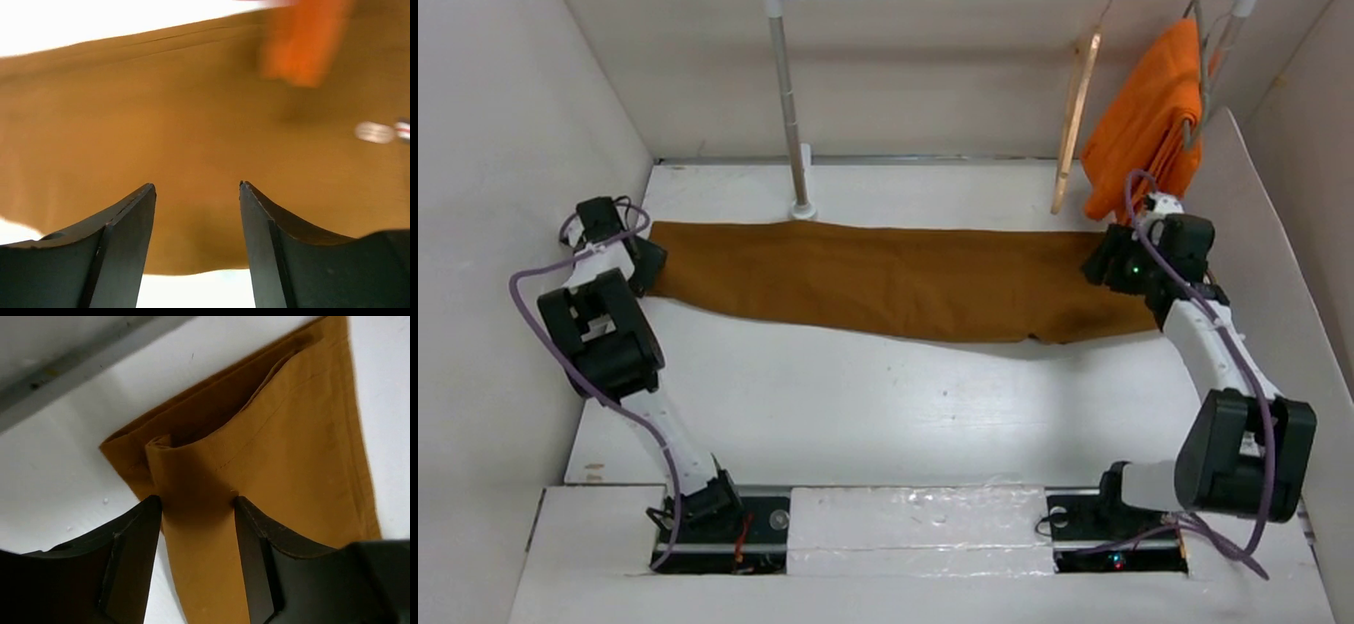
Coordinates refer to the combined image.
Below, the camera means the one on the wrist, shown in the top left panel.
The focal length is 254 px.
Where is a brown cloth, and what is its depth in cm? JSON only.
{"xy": [192, 115], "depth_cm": 28.4}
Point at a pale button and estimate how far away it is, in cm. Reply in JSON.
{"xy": [375, 131], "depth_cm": 22.3}
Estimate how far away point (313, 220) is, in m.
0.236
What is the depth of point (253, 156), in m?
0.261
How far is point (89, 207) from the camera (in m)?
0.323
